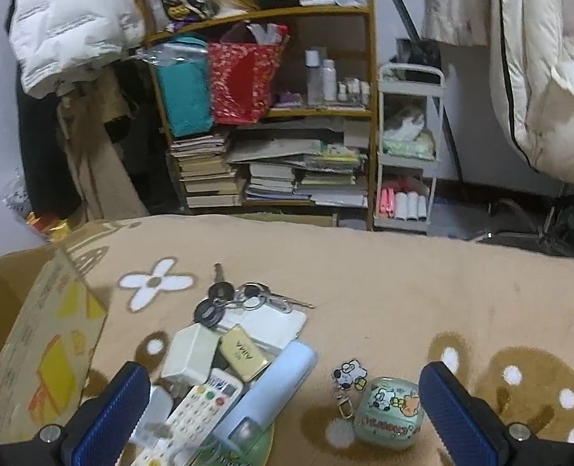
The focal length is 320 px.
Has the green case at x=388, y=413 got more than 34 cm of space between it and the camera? Nope.
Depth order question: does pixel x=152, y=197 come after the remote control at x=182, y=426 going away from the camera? Yep.
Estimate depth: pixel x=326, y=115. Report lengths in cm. About 96.0 cm.
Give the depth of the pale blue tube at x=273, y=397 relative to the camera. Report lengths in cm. About 22.0 cm.
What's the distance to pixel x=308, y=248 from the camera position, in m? About 0.400 m.
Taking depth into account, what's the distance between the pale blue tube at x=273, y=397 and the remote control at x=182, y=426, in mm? About 80 mm.
